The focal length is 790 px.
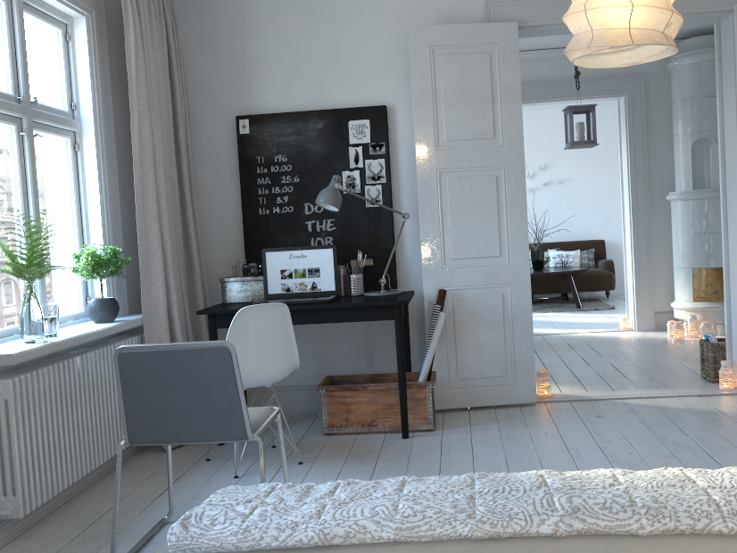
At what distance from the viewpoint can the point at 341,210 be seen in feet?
16.2

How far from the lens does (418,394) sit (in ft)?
14.5

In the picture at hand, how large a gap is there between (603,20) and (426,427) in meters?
2.76

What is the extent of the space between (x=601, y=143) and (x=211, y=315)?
8675 mm

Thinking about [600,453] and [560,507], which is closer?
[560,507]

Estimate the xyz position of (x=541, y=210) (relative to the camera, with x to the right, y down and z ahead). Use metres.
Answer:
(2.58, -0.99, 11.73)

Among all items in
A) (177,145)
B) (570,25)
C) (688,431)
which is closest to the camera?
(570,25)

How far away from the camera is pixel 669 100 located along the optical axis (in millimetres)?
7642

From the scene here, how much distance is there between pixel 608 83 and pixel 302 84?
390 centimetres

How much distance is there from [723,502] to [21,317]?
284cm

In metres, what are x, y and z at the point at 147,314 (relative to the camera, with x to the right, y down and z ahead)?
(-1.18, 0.20, 4.28)

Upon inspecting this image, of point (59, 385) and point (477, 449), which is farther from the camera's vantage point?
point (477, 449)

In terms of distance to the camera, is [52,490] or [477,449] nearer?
[52,490]

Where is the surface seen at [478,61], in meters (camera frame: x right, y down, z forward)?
(0.66, -1.30, 4.75)

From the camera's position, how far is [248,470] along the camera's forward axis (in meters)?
3.90

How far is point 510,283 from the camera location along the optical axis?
4.83 metres

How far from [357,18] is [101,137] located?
1740 millimetres

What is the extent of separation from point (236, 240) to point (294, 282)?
2.12 ft

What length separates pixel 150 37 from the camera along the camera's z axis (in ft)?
14.4

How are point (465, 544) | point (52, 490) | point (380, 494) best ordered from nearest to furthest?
point (465, 544)
point (380, 494)
point (52, 490)

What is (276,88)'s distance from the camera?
5.00 meters

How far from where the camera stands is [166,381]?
8.90 ft

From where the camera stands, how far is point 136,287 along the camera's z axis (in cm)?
465
